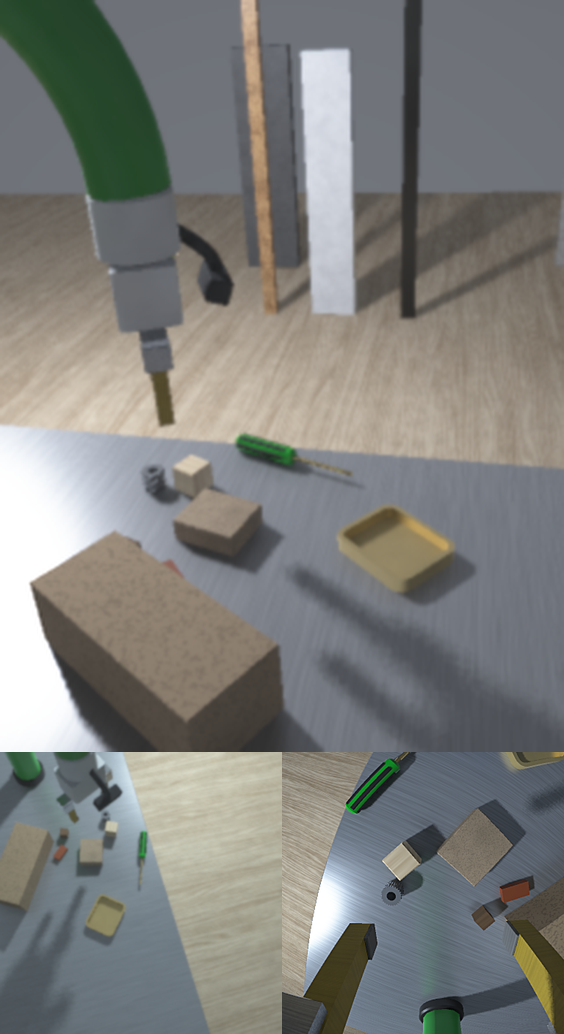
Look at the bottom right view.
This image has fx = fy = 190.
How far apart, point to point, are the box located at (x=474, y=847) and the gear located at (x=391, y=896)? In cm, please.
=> About 11.8 cm.
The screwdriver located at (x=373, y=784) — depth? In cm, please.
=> About 18.1 cm.
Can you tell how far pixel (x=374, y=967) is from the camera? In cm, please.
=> About 29.4 cm.
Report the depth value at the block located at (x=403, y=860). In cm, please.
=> About 20.1 cm.
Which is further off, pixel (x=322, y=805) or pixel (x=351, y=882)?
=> Pixel (x=322, y=805).
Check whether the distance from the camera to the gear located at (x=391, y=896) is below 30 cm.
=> Yes.
